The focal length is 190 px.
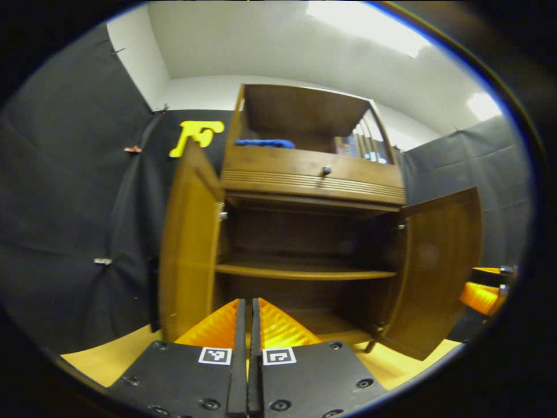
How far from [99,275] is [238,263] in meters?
0.78

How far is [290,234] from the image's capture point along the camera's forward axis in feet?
2.68

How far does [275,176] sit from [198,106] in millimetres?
1572

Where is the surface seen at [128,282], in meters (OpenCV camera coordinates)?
(-0.769, 0.449, 0.667)

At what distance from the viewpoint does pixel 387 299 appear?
45.0cm

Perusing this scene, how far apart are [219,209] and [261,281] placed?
507mm

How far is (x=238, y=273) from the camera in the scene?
428mm

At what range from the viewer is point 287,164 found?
518mm

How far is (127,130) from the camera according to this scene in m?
0.74

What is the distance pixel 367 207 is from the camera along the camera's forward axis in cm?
51.6

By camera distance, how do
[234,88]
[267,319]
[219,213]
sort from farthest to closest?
1. [234,88]
2. [219,213]
3. [267,319]

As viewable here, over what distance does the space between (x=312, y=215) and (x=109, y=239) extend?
1.06 metres

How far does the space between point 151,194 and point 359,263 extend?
1094 millimetres

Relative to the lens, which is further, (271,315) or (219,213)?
(219,213)

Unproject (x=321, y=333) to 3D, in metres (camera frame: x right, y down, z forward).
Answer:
(0.184, 0.514, 0.532)

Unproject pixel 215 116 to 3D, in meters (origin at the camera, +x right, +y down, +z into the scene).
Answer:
(-0.397, -0.718, 1.060)

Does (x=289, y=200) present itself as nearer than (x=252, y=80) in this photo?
Yes

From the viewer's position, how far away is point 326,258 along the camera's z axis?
0.80 meters

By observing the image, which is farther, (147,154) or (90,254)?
(147,154)

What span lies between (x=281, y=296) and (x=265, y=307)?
749 millimetres

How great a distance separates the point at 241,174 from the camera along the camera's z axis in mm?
496

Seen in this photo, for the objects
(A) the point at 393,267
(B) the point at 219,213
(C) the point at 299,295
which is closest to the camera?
(B) the point at 219,213

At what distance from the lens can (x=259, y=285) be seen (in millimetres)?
763
